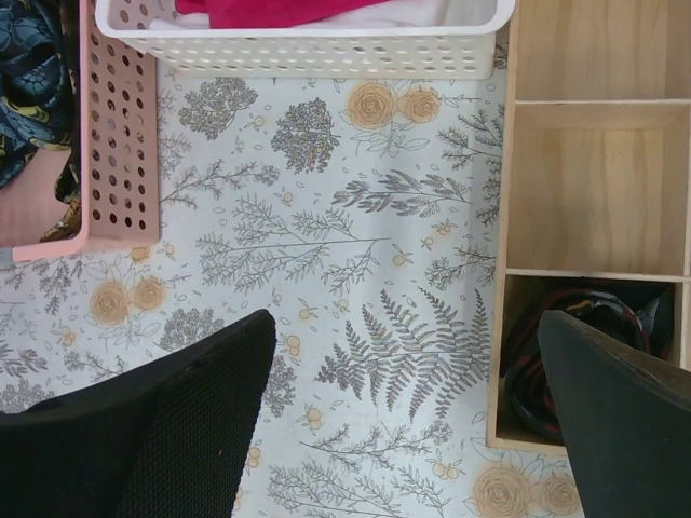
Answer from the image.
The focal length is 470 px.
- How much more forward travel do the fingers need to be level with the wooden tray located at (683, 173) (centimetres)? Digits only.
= 14.7
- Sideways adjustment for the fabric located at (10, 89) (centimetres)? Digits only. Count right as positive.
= -32.9
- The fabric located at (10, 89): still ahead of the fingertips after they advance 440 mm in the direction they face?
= No
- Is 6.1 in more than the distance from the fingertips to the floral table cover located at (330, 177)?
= No
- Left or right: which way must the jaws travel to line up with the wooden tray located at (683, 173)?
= right
